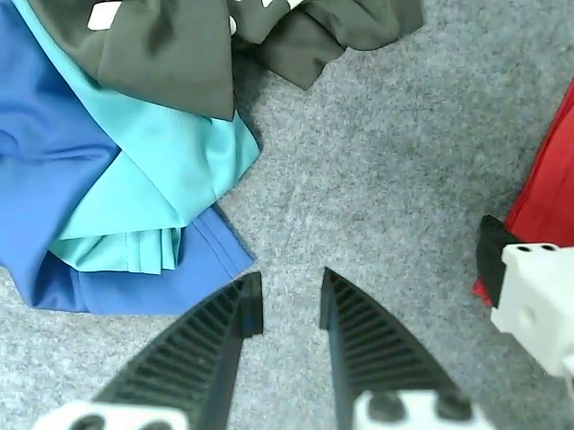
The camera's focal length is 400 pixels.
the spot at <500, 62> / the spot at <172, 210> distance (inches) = 7.7
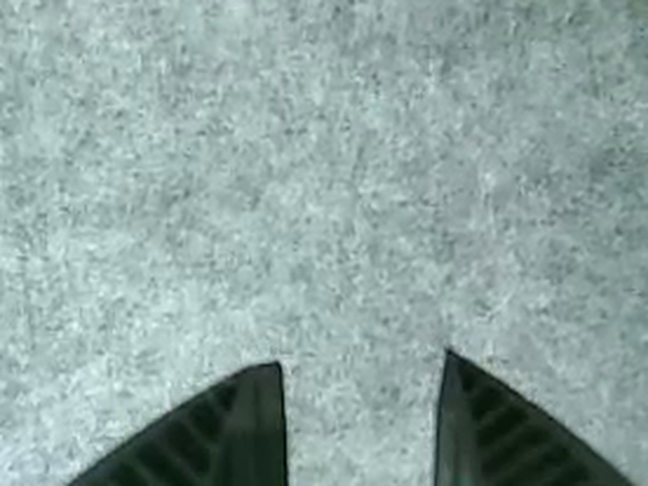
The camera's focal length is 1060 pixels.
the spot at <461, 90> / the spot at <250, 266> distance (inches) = 2.3
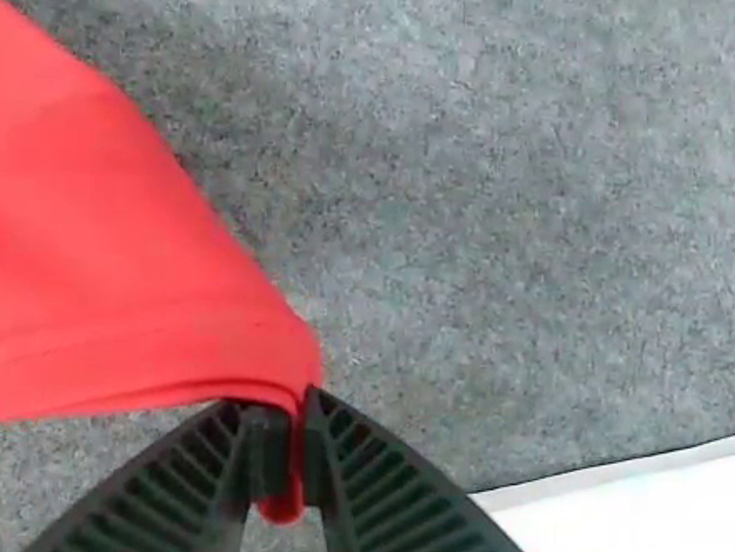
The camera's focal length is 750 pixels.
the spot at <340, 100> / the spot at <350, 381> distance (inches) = 4.5
